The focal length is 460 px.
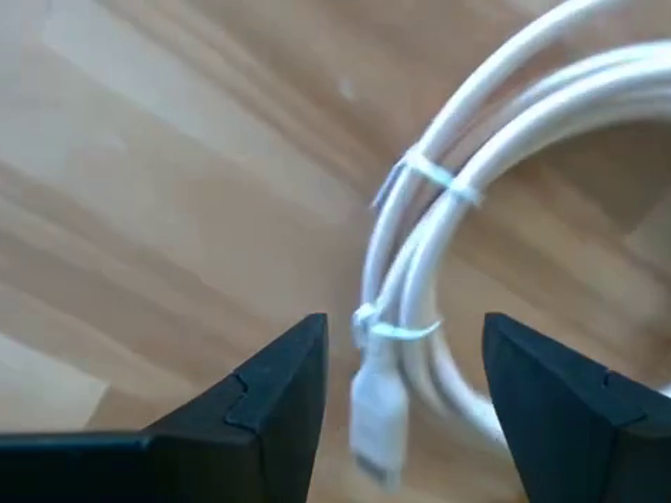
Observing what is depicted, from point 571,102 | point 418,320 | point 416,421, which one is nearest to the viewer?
point 571,102

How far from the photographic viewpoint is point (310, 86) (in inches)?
5.07

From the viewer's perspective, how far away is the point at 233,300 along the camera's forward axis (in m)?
0.15

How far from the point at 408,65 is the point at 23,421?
17.7 cm

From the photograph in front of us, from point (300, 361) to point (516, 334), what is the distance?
0.142ft

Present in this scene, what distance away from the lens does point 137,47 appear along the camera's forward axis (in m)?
0.12

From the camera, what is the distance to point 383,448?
0.14m

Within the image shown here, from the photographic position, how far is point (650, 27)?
122 millimetres

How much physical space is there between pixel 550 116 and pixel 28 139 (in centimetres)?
14.2

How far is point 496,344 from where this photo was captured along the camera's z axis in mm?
93

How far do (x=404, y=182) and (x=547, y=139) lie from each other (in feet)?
0.13

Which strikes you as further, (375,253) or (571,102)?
(375,253)

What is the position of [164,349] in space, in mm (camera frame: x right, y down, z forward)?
(-57, 33, 158)

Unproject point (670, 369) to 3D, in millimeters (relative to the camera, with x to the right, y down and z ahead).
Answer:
(128, 45, 164)

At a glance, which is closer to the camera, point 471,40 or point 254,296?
point 471,40

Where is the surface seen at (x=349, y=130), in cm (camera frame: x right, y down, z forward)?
(0.4, -3.5, 13.3)

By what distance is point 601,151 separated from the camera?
0.443 feet

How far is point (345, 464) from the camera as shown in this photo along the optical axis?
0.18 meters

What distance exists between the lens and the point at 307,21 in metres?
0.12

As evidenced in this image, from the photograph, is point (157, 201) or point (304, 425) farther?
point (157, 201)

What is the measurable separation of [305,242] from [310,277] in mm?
12

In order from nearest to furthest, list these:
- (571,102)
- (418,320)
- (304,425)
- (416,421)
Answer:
(304,425)
(571,102)
(418,320)
(416,421)

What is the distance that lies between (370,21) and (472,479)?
17.2 cm
